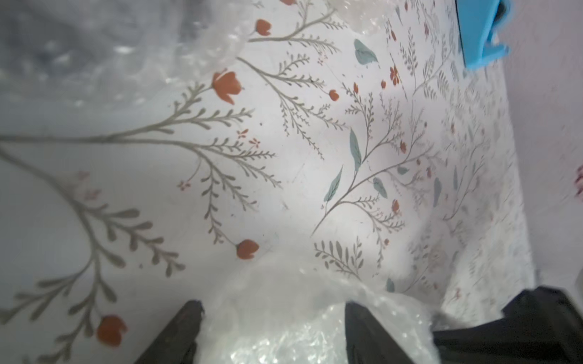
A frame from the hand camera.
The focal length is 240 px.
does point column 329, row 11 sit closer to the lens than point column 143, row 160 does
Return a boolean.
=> false
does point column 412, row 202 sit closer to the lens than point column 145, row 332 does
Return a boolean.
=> false
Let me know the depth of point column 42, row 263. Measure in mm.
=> about 70 millimeters
